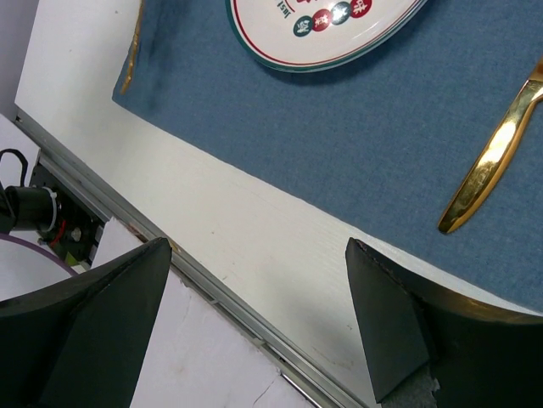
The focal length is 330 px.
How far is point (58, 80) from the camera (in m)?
0.52
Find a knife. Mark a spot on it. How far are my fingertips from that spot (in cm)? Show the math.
Where the fingertips would meet: at (257, 246), depth ≈ 14.9 cm
Knife: at (492, 161), depth ≈ 20.7 cm
Ahead = object depth - fingertip depth = 20.7 - 14.9 = 5.8 cm
Right of the fingertips ≈ 14.5 cm
Down from the fingertips ≈ -4.7 cm
Distance = sqrt(ahead^2 + right^2 + down^2) = sqrt(5.8^2 + 14.5^2 + (-4.7)^2) = 16.3 cm
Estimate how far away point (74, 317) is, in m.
0.08
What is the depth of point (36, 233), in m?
0.53
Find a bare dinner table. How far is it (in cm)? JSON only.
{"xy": [254, 246], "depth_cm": 30.7}
